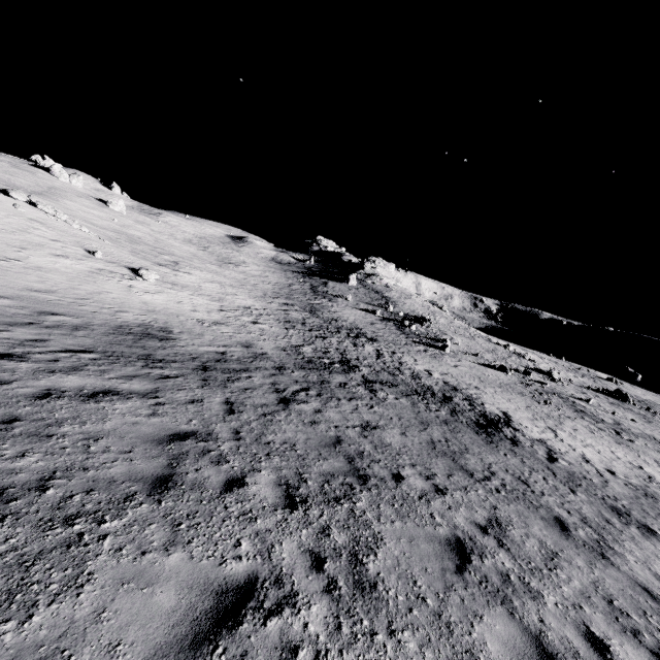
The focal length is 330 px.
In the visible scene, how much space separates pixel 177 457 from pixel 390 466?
16.9ft

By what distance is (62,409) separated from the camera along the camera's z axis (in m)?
6.72

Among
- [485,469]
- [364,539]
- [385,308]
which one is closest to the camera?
[364,539]

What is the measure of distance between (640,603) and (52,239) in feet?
108

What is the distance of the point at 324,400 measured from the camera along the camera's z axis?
1314cm

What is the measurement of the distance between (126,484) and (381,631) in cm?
405

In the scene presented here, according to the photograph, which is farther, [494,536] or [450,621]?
[494,536]

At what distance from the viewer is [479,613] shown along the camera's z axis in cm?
453

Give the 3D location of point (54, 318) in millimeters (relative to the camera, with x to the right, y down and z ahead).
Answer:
(-11148, -479, 13336)

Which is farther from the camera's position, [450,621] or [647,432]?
[647,432]

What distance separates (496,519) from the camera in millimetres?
7434

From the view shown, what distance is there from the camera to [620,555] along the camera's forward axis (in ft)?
24.7

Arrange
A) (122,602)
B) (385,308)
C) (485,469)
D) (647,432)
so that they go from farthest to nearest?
(385,308)
(647,432)
(485,469)
(122,602)

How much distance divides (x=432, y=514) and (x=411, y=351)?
30.5m

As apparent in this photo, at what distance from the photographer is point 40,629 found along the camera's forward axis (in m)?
2.79

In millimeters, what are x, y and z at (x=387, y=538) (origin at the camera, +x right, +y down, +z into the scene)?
(968, 3532, 5582)

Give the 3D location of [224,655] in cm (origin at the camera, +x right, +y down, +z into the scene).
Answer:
(-97, 300, 304)

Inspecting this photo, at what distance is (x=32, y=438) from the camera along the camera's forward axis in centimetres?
549

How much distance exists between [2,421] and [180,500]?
144 inches

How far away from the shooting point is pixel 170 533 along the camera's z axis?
427 centimetres

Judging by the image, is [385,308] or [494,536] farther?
[385,308]

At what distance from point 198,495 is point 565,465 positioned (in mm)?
14965

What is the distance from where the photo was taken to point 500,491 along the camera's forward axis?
29.8 feet
